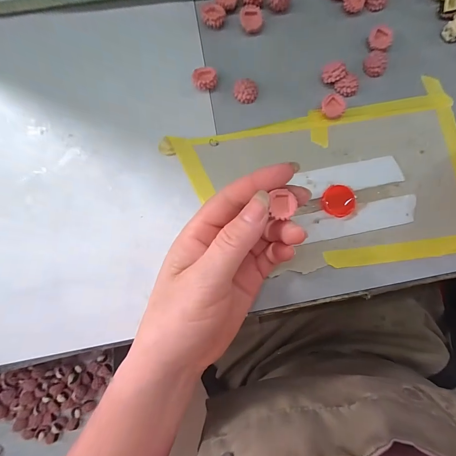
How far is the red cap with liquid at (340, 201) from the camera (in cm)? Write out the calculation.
Edge pixels: (321, 201), (356, 201)
Actual size ~ 2.9 cm
Size in the image = 356 - 321 = 35 px
Focal length ~ 270 px
Depth = focal length * actual size / size in the image = 270 * 2.9 / 35 = 22.4 cm
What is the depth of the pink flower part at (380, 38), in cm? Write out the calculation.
Edge pixels: (380, 25), (380, 50)
Actual size ~ 2.2 cm
Size in the image = 50 - 25 = 25 px
Depth = focal length * actual size / size in the image = 270 * 2.2 / 25 = 23.8 cm
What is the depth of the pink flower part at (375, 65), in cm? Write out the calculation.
Edge pixels: (375, 50), (375, 77)
Actual size ~ 2.3 cm
Size in the image = 77 - 50 = 27 px
Depth = focal length * actual size / size in the image = 270 * 2.3 / 27 = 23.0 cm
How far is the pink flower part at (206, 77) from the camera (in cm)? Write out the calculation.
Edge pixels: (191, 79), (218, 79)
Actual size ~ 2.2 cm
Size in the image = 218 - 191 = 27 px
Depth = focal length * actual size / size in the image = 270 * 2.2 / 27 = 22.0 cm
